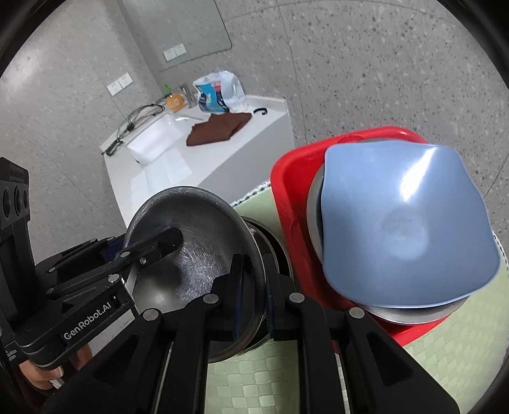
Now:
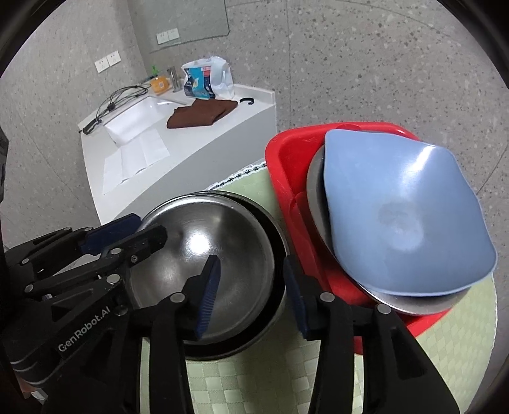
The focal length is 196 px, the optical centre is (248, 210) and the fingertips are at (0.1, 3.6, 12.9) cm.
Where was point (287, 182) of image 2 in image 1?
[289, 205]
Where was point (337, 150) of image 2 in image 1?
[337, 166]
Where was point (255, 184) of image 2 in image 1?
[268, 203]
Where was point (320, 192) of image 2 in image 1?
[319, 212]
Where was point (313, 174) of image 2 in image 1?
[314, 193]
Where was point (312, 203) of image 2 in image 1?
[311, 224]
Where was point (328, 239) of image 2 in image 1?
[322, 257]
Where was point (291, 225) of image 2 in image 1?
[291, 246]
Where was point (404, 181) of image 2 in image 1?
[407, 187]
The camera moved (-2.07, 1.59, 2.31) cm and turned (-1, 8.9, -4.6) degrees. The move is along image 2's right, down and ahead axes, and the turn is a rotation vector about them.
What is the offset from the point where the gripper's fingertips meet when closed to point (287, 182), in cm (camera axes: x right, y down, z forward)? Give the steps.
Match in image 1: (289, 205)
Lens distortion: small
Without the rotation = (289, 205) rotated by (1, -8.9, 4.6) degrees = (258, 204)
Disparity in x = 258 - 287 = -29 px
Pixels from centre = 258 - 248 = 10 px
Depth = (focal length * move right - pixels from centre * move ahead) / disparity = (196 * (-2.07) - 10 * 2.31) / (-29) = (-405.72 - 23.1) / (-29) = -428.82 / (-29) = 14.8 cm
Right of the camera = (x - centre x) * depth / focal length = (287 - 248) * 14.8 / 196 = 2.9 cm
Down from the camera = (y - centre y) * depth / focal length = (182 - 210) * 14.8 / 196 = -2.1 cm
Offset = (right, down, depth) - fingertips = (2.9, -2.1, 14.8) - (0.1, 3.6, 12.9) = (2.8, -5.7, 1.9) cm
Is that point where the fingertips would close? no
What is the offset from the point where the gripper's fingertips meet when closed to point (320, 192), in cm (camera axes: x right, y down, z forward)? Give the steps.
Match in image 1: (319, 212)
Lens distortion: small
Without the rotation = (319, 212) rotated by (1, -8.9, 4.6) degrees = (286, 213)
Disparity in x = 286 - 320 = -34 px
Pixels from centre = 286 - 248 = 38 px
Depth = (focal length * move right - pixels from centre * move ahead) / disparity = (196 * (-2.07) - 38 * 2.31) / (-34) = (-405.72 - 87.78) / (-34) = -493.5 / (-34) = 14.5 cm
Right of the camera ≈ 5.6 cm
Down from the camera ≈ -1.4 cm
Offset = (right, down, depth) - fingertips = (5.6, -1.4, 14.5) - (0.1, 3.6, 12.9) = (5.5, -5.0, 1.6) cm
Is that point where the fingertips would close? no
